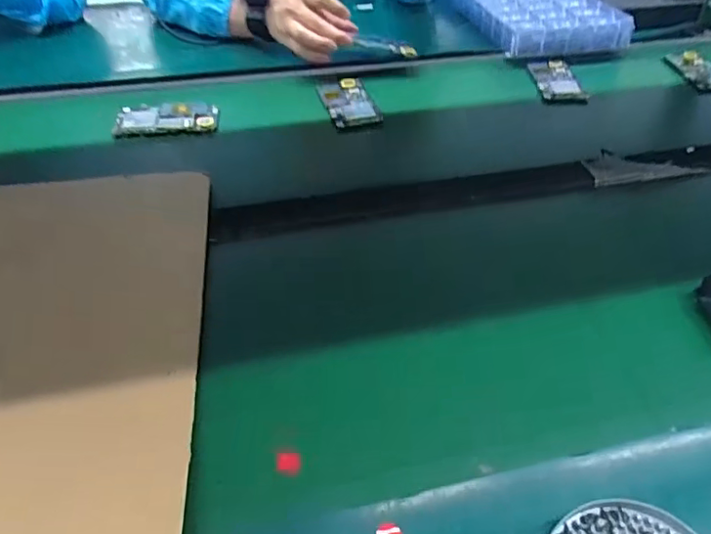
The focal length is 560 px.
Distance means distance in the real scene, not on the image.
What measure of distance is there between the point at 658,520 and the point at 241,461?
0.901 feet

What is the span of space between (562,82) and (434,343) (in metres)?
0.511

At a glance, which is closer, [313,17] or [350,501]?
[350,501]

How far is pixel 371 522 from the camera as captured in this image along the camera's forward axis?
13.98 inches

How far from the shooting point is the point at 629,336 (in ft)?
1.534

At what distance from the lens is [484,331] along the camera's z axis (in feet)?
1.604

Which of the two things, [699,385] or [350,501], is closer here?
[350,501]

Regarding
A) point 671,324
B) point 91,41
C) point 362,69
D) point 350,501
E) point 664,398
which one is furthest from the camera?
point 91,41

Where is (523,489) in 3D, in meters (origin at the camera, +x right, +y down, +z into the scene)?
(0.113, 0.148, 0.364)

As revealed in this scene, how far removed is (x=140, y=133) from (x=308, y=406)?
446mm

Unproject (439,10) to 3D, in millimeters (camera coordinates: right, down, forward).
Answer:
(159, -479, 1033)

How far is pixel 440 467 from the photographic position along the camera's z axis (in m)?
0.385

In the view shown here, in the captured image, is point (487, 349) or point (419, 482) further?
point (487, 349)

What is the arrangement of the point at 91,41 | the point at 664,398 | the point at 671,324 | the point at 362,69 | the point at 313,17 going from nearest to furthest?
the point at 664,398 < the point at 671,324 < the point at 313,17 < the point at 362,69 < the point at 91,41

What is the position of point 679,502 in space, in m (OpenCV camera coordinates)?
(0.210, 0.153, 0.348)

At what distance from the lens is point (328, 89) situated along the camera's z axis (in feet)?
2.508

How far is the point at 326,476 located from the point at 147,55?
2.907 feet

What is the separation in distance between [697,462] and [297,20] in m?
0.684

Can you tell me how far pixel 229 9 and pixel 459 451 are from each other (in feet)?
2.415

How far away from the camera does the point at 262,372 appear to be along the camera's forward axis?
1.465 ft

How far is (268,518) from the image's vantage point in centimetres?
36.4

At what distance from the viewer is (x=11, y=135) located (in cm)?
97.3

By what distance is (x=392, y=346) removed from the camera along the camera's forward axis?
18.73 inches
